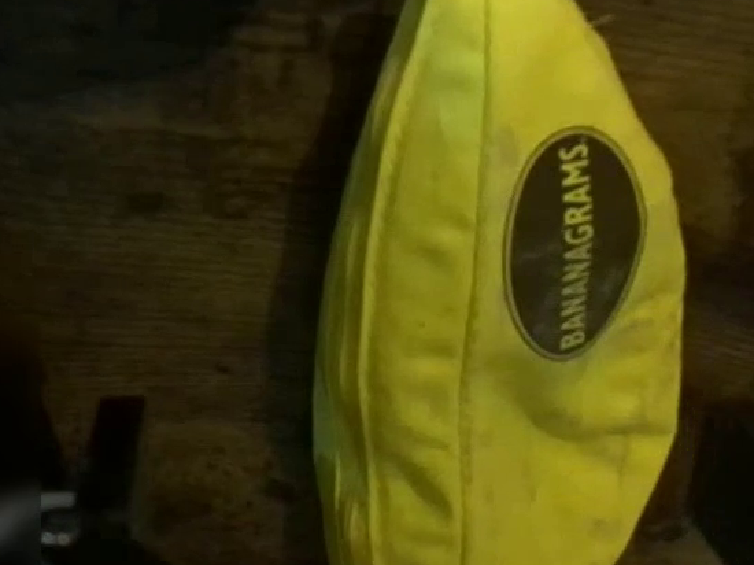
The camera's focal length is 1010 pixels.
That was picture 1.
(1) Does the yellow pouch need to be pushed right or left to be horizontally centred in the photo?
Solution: Left.
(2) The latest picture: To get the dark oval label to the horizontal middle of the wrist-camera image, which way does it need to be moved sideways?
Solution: Left.
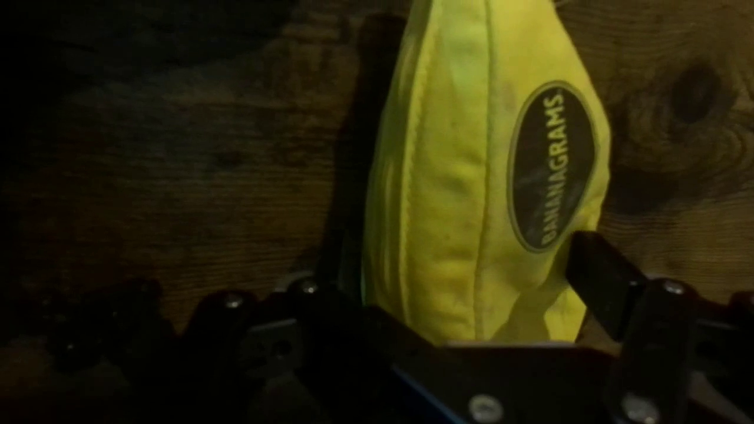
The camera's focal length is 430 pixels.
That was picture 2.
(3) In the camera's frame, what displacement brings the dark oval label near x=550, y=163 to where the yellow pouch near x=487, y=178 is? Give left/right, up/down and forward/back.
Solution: Left: 0.7 inches / down: 0.2 inches / back: 0.1 inches.
